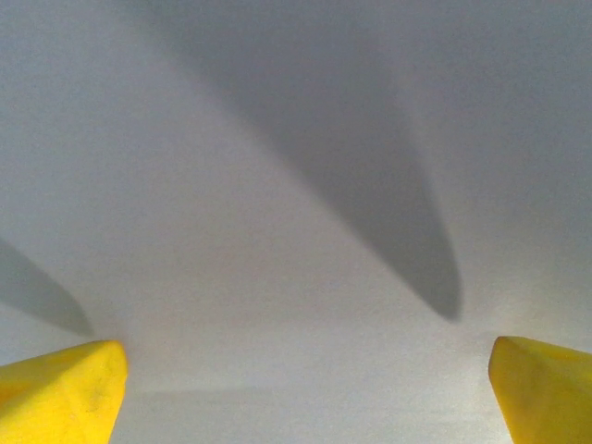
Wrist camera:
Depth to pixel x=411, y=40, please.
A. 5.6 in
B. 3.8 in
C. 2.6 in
C
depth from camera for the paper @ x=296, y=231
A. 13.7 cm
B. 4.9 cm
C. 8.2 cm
C
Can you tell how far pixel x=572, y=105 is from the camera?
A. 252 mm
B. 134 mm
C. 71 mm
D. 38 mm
C
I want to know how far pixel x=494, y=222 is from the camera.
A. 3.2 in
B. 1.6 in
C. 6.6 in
A
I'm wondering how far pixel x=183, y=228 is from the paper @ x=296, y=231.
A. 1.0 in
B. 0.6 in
A
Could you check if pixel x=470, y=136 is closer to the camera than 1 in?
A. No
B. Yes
A
